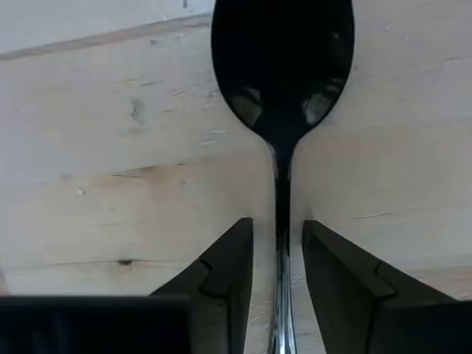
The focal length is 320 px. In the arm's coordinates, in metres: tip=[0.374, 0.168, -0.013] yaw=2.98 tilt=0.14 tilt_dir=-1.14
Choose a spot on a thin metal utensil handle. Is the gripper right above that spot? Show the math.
Thin metal utensil handle: at (283, 338)
Going straight down, the gripper lands at: (281, 233)
Offset right in the picture ≈ 0.003 m
Offset up in the picture ≈ -0.041 m
Picture right, in the arm's axes = (cos(yaw), sin(yaw)) = (cos(2.98), sin(2.98)) = (-0.987, 0.161)
Picture up, in the arm's axes = (-sin(yaw), cos(yaw)) = (-0.161, -0.987)
Move = offset right × picture right + offset up × picture up = 0.003 × (-0.987, 0.161) + (-0.041) × (-0.161, -0.987) = (0.004, 0.041) m
Goal = tip + move = (0.374, 0.168) + (0.004, 0.041) = (0.378, 0.209) m
Distance to move = √(0.004² + 0.041²) = 0.041 m
Lined up (within 0.02 m)? 0.041 ≥ 0.02, so no
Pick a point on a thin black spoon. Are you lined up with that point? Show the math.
Thin black spoon: at (281, 39)
Going straight down, the gripper lands at: (281, 233)
Offset right in the picture ≈ -0.002 m
Offset up in the picture ≈ 0.061 m
Picture right, in the arm's axes = (cos(yaw), sin(yaw)) = (cos(2.98), sin(2.98)) = (-0.987, 0.161)
Picture up, in the arm's axes = (-sin(yaw), cos(yaw)) = (-0.161, -0.987)
Move = offset right × picture right + offset up × picture up = -0.002 × (-0.987, 0.161) + 0.061 × (-0.161, -0.987) = (-0.008, -0.061) m
Goal = tip + move = (0.374, 0.168) + (-0.008, -0.061) = (0.366, 0.107) m
Distance to move = √((-0.008)² + (-0.061)²) = 0.062 m
Lined up (within 0.02 m)? 0.062 ≥ 0.02, so no
